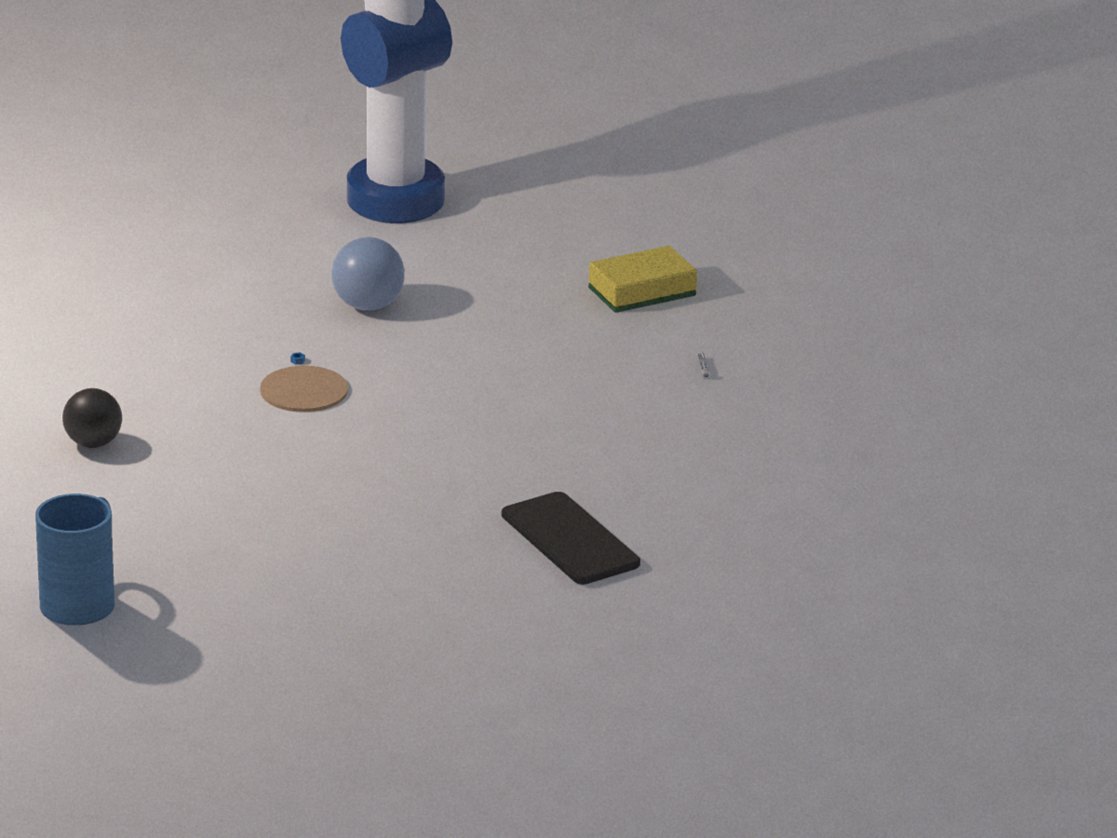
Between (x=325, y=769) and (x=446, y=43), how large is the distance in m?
1.066

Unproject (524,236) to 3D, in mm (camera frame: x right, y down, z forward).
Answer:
(-36, -191, 4149)

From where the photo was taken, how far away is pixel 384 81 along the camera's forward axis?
4086mm

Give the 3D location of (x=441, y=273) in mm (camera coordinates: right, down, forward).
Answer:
(-121, -150, 4073)

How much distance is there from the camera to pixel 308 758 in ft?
10.860

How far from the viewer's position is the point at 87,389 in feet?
12.239

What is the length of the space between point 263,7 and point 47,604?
1.336m

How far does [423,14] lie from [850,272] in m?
0.518

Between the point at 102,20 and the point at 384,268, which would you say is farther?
the point at 102,20

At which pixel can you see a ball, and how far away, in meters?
(368, 274), 3.951 meters

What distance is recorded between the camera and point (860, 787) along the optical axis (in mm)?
3294

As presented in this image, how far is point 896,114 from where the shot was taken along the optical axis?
14.545ft

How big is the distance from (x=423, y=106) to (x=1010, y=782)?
3.843ft

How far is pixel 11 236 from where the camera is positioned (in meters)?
4.121

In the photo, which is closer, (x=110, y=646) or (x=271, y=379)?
(x=110, y=646)

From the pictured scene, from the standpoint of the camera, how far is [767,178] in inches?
168.66

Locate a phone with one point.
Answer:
(571, 537)

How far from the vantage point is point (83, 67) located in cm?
448.6
